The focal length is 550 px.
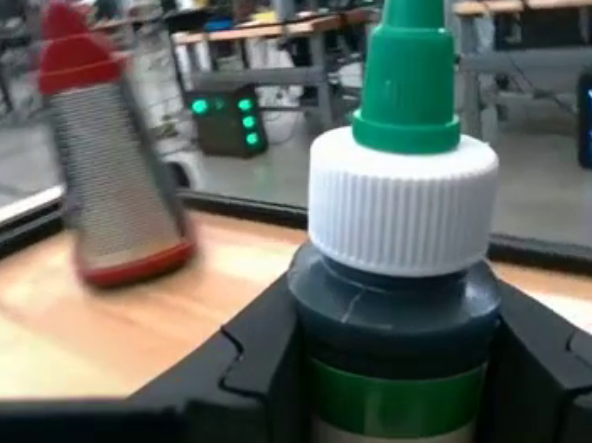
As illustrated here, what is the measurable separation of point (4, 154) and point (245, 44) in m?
2.496

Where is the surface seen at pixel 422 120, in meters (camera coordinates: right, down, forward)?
(0.017, -0.013, 0.071)

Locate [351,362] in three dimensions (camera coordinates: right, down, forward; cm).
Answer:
(0.8, 1.9, 7.6)

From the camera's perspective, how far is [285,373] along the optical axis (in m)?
0.069

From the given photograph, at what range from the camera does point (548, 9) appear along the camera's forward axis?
106.45 inches

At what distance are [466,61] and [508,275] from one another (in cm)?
289.0

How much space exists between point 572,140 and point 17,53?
520.5cm

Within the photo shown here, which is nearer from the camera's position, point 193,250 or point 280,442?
point 280,442

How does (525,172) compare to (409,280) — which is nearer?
(409,280)

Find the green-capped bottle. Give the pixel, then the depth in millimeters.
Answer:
(398, 213), 70 millimeters

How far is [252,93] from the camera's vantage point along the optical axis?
367.2 cm

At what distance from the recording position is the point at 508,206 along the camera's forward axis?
7.973ft

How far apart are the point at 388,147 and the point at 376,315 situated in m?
0.023

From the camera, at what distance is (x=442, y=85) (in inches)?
2.80

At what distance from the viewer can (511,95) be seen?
10.401ft

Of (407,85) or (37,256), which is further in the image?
(37,256)

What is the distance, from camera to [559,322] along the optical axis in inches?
2.96

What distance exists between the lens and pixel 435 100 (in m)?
0.071
